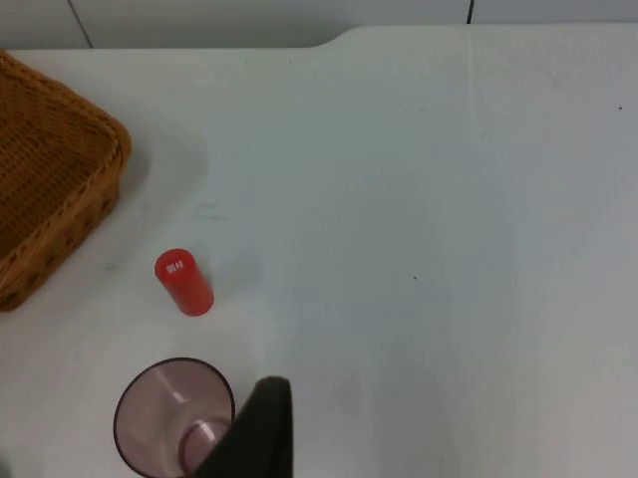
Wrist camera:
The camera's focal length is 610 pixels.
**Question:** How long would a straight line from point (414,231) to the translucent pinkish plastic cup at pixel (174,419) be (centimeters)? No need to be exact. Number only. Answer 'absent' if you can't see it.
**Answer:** 24

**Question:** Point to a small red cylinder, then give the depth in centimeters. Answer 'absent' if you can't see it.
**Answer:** (184,282), 44 cm

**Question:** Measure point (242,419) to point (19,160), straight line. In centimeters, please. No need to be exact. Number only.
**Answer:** 55

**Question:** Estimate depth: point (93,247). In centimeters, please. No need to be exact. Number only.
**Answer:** 52

